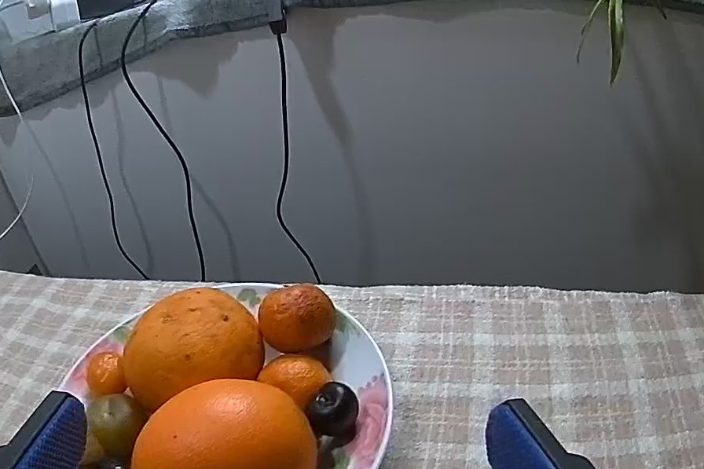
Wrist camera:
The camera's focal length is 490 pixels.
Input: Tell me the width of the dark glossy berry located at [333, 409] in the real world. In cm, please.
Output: 2.3
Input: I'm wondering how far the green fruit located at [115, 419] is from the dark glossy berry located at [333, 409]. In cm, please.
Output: 10.6
